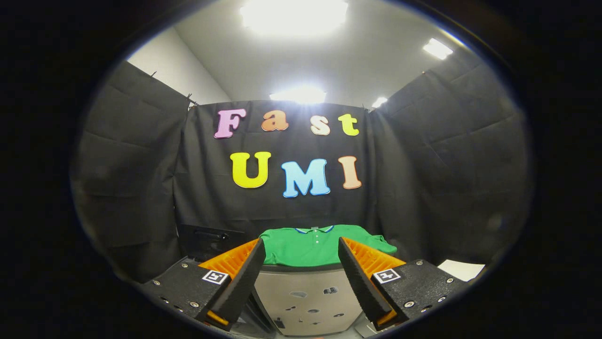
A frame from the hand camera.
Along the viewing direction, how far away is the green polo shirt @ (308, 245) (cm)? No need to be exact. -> 41 centimeters
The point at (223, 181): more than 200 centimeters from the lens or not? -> no
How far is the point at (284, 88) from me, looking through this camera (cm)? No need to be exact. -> 237 centimeters
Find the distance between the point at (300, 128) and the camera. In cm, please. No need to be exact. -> 125 centimeters
